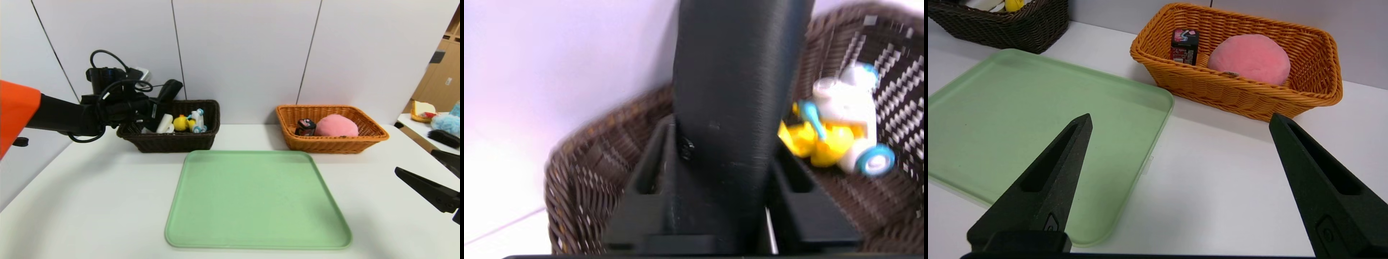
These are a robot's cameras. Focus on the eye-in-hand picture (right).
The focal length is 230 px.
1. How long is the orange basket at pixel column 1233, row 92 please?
28.9 centimeters
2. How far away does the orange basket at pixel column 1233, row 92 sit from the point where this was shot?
32.9 centimeters
